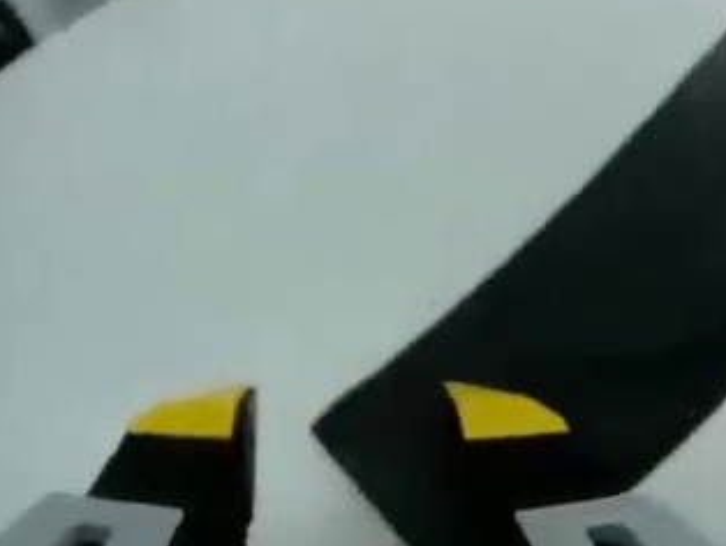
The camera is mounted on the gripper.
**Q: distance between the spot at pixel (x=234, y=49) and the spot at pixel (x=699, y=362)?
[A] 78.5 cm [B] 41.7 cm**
B

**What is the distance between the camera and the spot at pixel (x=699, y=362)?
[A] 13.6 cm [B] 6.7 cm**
A

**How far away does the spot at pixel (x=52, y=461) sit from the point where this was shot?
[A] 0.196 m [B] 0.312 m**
A

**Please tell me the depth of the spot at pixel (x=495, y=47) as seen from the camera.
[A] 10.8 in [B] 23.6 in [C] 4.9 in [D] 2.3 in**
A

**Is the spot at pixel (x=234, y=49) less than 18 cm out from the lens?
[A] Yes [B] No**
B

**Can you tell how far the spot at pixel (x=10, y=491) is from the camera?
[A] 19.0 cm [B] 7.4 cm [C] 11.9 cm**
A

